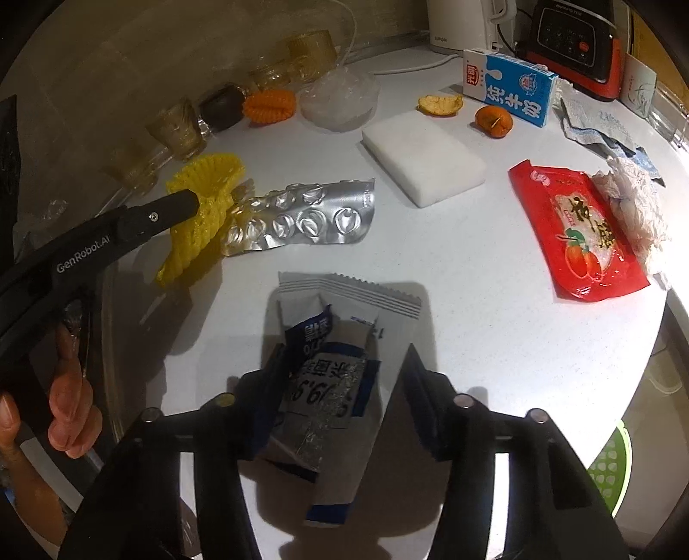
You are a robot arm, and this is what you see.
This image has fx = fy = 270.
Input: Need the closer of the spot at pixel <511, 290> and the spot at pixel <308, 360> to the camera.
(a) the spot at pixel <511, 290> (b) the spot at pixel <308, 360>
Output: (b)
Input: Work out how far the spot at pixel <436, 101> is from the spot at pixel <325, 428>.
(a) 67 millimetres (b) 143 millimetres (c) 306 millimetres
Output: (c)
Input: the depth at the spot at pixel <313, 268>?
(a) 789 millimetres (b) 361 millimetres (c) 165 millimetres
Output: (c)
